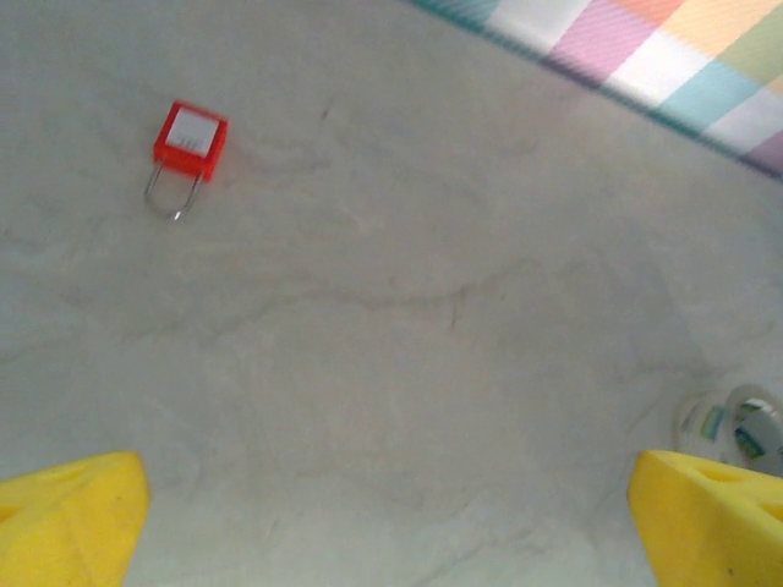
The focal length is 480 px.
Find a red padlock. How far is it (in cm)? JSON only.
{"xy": [191, 137], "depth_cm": 32.8}
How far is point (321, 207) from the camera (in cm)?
37.1
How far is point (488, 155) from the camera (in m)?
0.467
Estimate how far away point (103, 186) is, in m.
0.313
